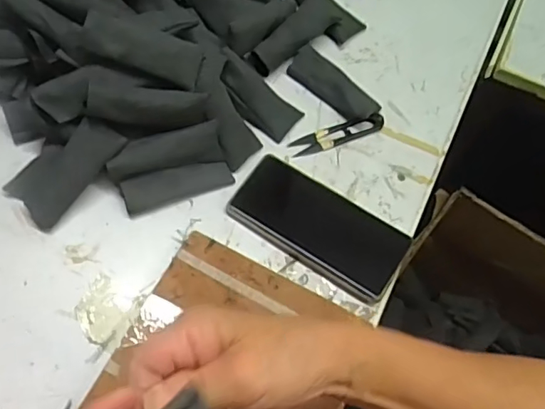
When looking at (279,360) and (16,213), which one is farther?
(16,213)

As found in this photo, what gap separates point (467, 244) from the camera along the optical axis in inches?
36.14

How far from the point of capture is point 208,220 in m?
0.489

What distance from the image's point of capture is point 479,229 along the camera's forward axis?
86.6cm

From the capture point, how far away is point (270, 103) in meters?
0.537

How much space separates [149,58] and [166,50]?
0.016 m

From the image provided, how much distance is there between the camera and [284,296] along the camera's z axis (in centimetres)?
45.4

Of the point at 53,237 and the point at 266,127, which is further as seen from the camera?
the point at 266,127

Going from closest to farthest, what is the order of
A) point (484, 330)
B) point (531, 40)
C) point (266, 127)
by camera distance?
1. point (266, 127)
2. point (531, 40)
3. point (484, 330)

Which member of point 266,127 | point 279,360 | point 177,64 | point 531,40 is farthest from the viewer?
point 531,40

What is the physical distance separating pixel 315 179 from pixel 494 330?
609 mm

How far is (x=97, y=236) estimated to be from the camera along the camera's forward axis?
475mm

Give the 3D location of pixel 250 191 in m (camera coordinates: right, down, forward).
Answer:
(-0.037, -0.022, 0.875)

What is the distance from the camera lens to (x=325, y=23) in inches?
22.38

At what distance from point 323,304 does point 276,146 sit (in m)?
0.167

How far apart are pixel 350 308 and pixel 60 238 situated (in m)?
0.266

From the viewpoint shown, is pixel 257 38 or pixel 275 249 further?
pixel 257 38

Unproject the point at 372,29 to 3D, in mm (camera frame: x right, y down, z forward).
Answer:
(114, -199, 611)

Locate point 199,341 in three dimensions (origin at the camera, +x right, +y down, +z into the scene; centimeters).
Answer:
(-3.6, 6.7, 25.8)

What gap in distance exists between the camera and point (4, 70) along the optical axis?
497 mm

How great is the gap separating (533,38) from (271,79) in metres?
0.307

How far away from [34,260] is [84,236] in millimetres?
47

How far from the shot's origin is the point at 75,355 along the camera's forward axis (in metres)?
0.427
